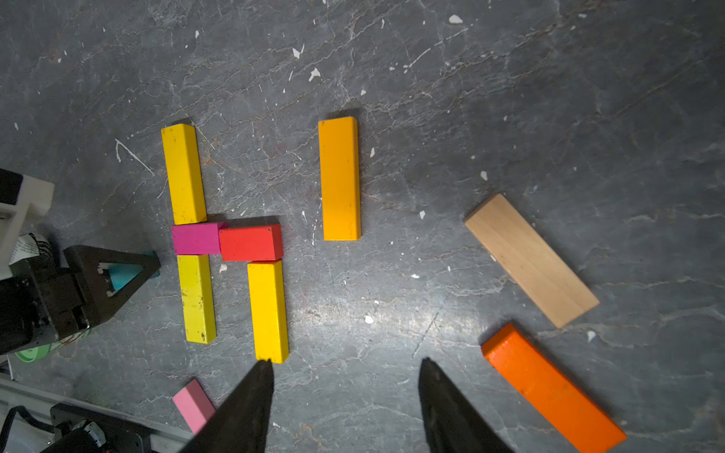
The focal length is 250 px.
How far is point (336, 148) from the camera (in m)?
0.201
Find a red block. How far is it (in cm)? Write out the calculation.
Pixel: (250, 242)
Edge pixels: (249, 227), (252, 260)
Apparent span = √((252 - 249)² + (260 - 227)²) = 33 px
Physical span ≈ 2.9 cm
Depth = focal length · physical span / apparent span = 250 · 2.9 / 33 = 22.0 cm
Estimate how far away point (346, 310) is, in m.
0.230
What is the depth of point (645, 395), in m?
0.173
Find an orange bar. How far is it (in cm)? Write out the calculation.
Pixel: (565, 406)
Edge pixels: (536, 409), (567, 378)
Apparent span = √((567 - 536)² + (409 - 378)²) = 44 px
Physical span ≈ 3.0 cm
Depth = focal length · physical span / apparent span = 250 · 3.0 / 44 = 17.0 cm
